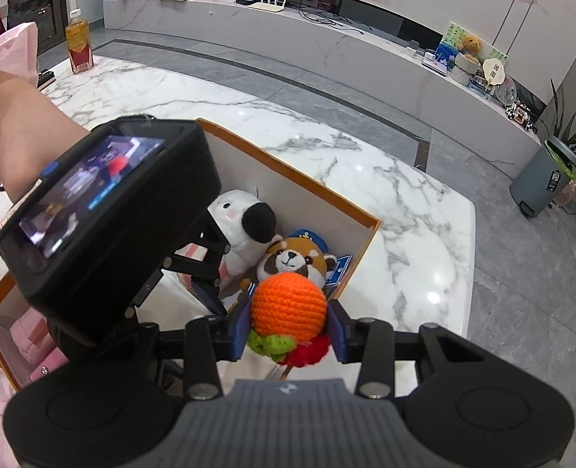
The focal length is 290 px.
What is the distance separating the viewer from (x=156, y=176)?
7.8 cm

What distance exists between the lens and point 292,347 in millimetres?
113

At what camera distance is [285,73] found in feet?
4.747

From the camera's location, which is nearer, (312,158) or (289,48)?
(312,158)

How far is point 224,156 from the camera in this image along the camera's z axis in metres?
0.295

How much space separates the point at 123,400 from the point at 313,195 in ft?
0.781

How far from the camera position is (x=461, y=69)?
113.7cm

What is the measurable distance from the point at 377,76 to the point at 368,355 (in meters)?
1.583

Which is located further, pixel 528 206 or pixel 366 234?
pixel 528 206

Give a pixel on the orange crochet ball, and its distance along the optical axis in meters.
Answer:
(289, 304), 0.114 meters

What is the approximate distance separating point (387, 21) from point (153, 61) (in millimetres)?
1414

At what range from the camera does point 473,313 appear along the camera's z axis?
2.620 feet

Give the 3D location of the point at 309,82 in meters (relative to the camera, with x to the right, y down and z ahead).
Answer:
(0.111, -0.825, 1.423)

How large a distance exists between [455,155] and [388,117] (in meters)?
0.398

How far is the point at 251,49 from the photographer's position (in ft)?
4.984

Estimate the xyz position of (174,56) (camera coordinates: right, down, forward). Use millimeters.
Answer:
(-725, -1122, 1490)

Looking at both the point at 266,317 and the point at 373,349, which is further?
the point at 266,317

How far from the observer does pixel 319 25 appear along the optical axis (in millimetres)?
1246
